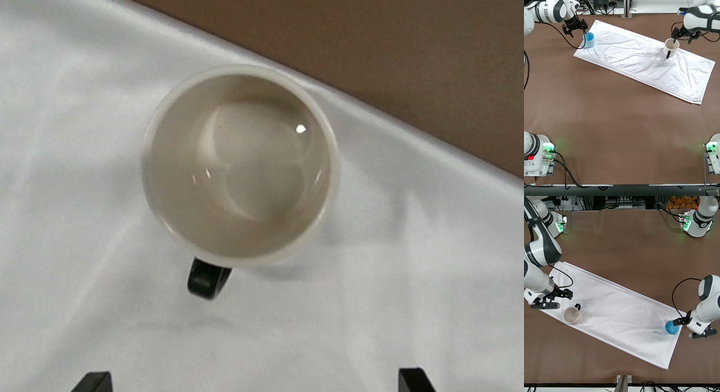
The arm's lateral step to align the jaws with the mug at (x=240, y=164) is 0.8 inches left.
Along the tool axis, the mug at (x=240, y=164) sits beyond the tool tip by 6.3 inches.
